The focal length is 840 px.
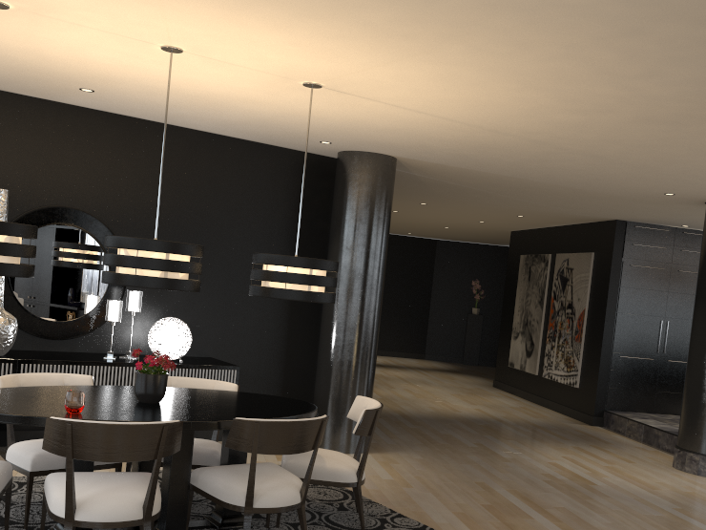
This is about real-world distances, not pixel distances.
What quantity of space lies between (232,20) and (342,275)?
3755 millimetres

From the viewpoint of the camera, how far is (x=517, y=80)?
4647mm

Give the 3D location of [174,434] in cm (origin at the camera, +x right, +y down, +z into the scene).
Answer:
(-87, 83, 407)

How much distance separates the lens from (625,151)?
631 centimetres

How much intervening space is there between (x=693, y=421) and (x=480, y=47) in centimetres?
565

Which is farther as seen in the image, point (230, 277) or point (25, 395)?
point (230, 277)

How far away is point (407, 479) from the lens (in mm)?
6777

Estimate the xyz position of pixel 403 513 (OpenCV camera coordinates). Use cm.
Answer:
(35, 172, 573)

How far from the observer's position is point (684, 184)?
7574mm

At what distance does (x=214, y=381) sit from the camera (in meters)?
5.71

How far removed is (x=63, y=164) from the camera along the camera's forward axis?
6.84 m

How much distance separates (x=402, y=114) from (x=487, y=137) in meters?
0.83

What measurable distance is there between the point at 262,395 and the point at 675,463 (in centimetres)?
504

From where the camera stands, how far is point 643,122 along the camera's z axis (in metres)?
5.31

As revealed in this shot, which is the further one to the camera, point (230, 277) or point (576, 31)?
point (230, 277)

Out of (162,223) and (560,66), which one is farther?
(162,223)

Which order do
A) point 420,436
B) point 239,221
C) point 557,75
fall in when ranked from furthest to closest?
point 420,436
point 239,221
point 557,75

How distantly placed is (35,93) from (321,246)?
9.39 ft

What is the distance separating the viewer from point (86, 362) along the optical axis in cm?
638

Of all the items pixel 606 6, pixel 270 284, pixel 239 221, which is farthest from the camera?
pixel 239 221

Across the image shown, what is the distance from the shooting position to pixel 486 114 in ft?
18.3

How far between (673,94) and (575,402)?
7.60 meters

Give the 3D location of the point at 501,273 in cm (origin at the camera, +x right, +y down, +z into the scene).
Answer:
(334, 20, 1889)
